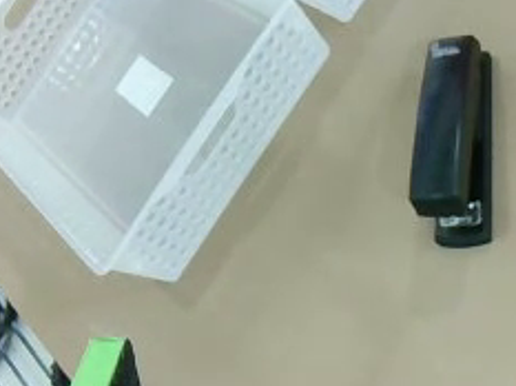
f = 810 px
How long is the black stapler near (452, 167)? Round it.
5 inches.
